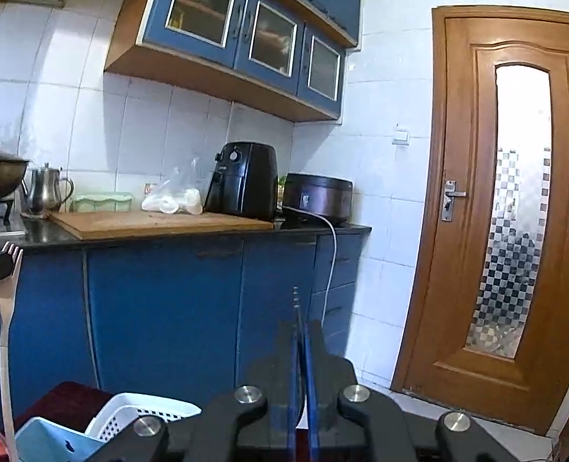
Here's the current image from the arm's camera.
Report the point-to-point distance between pixel column 335, row 255 and pixel column 412, row 176. [meters] A rough figure will do. -> 0.5 m
Tell me how far into the scene pixel column 558, row 280 sits, measured from the camera. [meters] A rough figure will do. -> 1.0 m
How far apart are pixel column 372, row 383 and pixel column 141, row 240 in real space, point to point (meters)? A rough figure will do. -> 1.4 m
